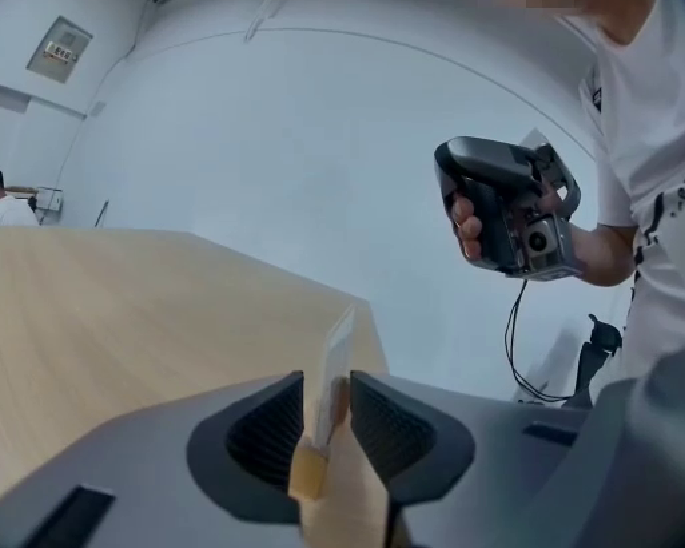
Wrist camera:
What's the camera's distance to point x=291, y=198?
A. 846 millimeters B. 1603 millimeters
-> A
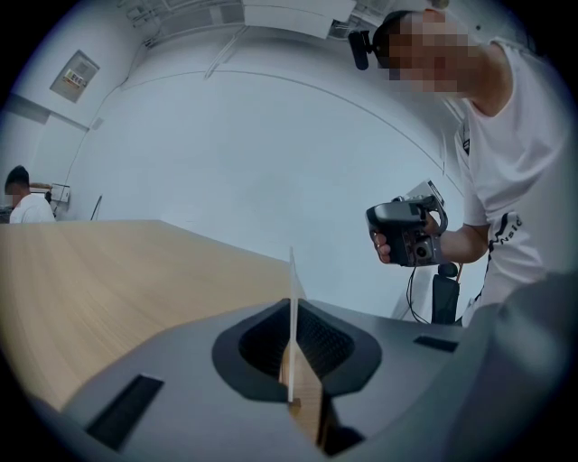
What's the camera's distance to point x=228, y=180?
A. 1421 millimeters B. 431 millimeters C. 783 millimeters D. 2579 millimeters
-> C
